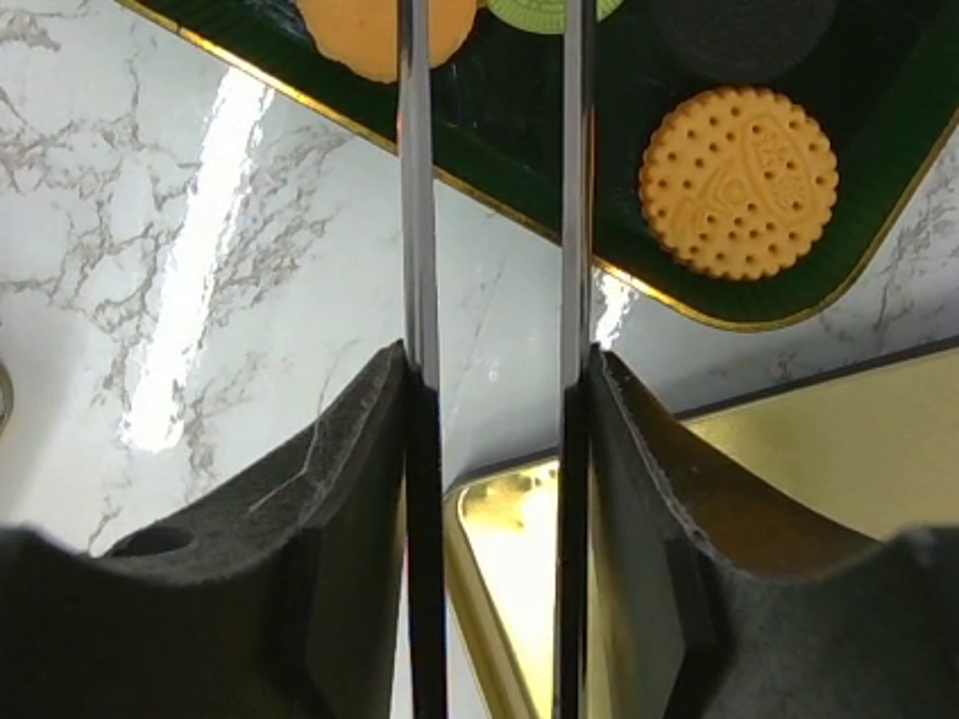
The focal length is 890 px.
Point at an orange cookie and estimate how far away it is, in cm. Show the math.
Location: (735, 180)
Endpoints: (694, 269), (782, 95)
Span in the image = sqrt((782 - 694)**2 + (269 - 95)**2) = 195 px
Actual span ~ 4.7 cm
Depth = focal length * actual span / span in the image = 890 * 4.7 / 195 = 21.5 cm
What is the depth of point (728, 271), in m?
0.219
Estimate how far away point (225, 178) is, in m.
0.231
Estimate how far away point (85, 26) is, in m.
0.224
